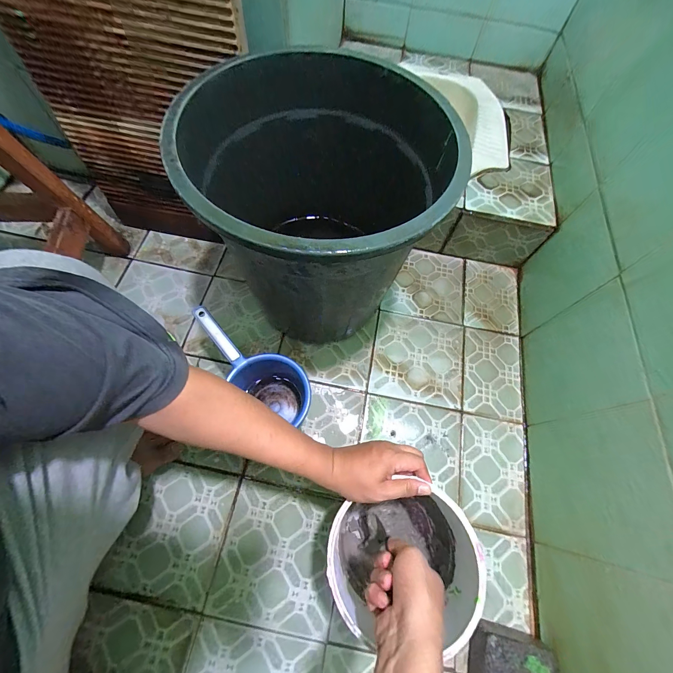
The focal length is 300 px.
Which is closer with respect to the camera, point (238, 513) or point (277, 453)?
point (277, 453)

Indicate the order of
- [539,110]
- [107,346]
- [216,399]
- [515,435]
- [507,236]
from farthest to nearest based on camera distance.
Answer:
1. [539,110]
2. [507,236]
3. [515,435]
4. [216,399]
5. [107,346]

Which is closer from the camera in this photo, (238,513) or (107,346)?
(107,346)

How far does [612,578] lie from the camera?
40.3cm

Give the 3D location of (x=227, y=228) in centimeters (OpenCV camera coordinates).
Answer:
(-11.5, -11.4, 32.1)

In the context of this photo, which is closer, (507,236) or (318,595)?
(318,595)

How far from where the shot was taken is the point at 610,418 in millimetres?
453

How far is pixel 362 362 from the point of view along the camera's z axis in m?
0.663

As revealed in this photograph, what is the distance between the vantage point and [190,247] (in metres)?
0.794

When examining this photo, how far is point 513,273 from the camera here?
0.788 m

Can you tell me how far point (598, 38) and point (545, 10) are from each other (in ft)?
1.629

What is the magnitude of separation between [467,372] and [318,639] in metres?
0.544

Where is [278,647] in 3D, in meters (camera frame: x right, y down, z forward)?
(-0.090, 0.484, 0.474)

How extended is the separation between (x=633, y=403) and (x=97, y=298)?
66.5cm

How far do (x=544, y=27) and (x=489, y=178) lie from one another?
33.58 inches

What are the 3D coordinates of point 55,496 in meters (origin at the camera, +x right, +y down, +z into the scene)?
(-0.269, 0.153, 0.291)

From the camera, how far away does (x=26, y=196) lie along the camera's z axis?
25.15 inches

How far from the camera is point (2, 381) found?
0.204 metres

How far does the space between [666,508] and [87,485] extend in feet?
2.163

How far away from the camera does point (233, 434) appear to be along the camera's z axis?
1.081ft

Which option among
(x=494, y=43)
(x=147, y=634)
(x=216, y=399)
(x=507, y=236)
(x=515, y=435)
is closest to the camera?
(x=216, y=399)

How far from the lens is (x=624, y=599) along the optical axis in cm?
38.5

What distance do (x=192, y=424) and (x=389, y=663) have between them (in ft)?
0.885
